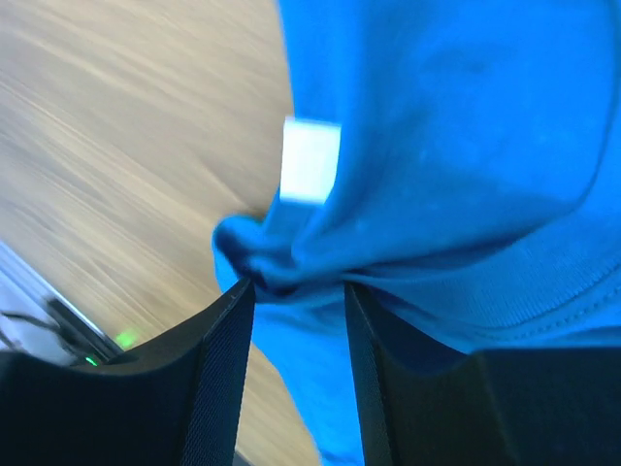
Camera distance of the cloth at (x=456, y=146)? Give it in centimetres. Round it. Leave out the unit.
10
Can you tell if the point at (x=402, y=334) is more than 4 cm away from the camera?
Yes
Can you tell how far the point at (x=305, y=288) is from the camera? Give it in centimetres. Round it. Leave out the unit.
15
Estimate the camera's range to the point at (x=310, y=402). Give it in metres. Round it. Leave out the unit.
0.20
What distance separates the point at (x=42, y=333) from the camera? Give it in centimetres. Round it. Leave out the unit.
43
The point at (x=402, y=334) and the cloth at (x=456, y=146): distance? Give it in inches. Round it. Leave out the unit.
2
